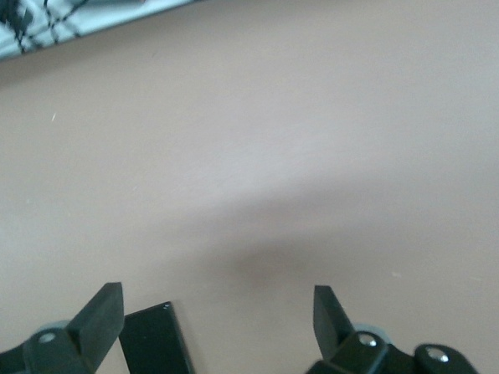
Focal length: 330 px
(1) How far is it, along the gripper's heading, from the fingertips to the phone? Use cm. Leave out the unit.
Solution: 20.5
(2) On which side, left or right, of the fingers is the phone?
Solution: left
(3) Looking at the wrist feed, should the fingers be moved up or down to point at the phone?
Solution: down
